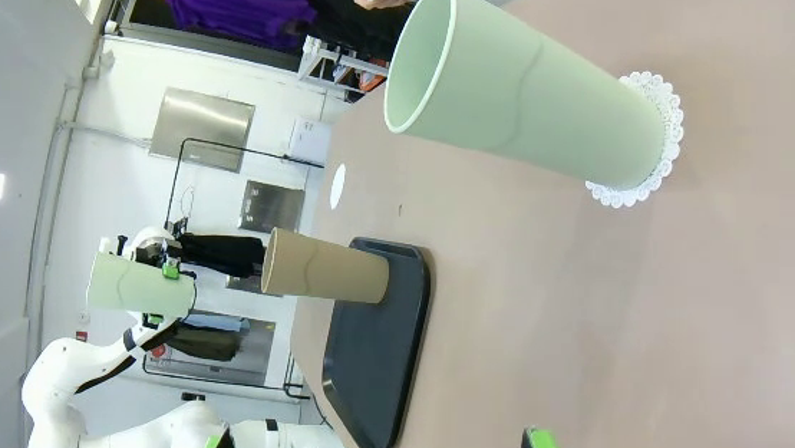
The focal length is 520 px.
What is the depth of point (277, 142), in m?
4.372
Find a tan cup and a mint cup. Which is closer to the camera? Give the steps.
Tan cup: pixel (303, 264), depth ≈ 63.9 cm
Mint cup: pixel (478, 81), depth ≈ 22.6 cm
Compare the depths: 22.6 < 63.9
Answer: mint cup
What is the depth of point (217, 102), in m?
4.189
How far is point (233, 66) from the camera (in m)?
4.213
